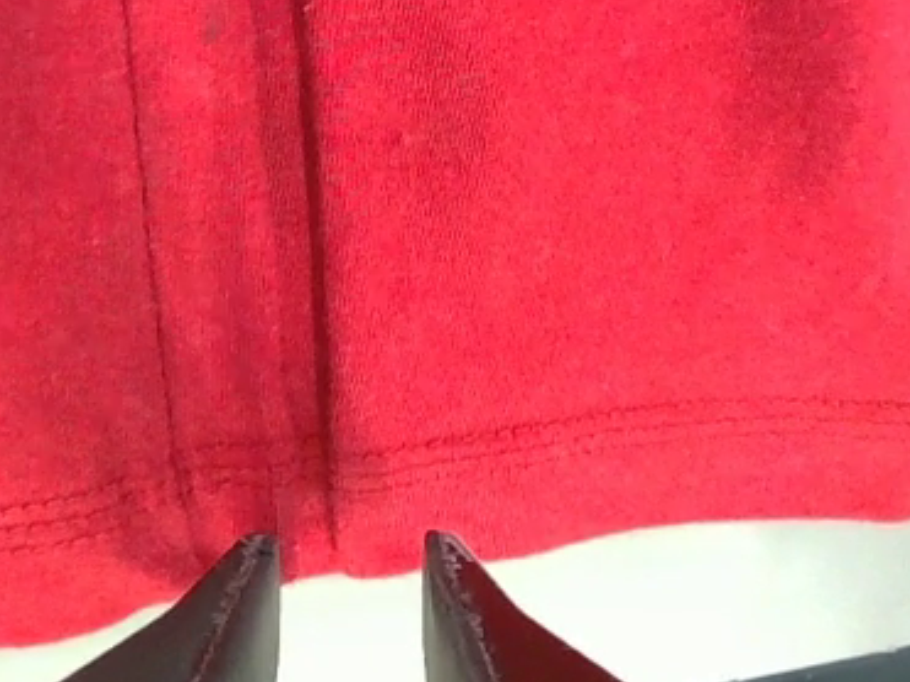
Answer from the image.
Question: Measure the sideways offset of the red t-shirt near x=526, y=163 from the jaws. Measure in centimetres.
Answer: right 2.6 cm

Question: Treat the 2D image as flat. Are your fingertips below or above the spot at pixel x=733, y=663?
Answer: above

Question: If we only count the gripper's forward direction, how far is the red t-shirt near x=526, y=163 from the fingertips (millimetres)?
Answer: 39 mm

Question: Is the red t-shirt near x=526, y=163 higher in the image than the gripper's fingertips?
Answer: yes

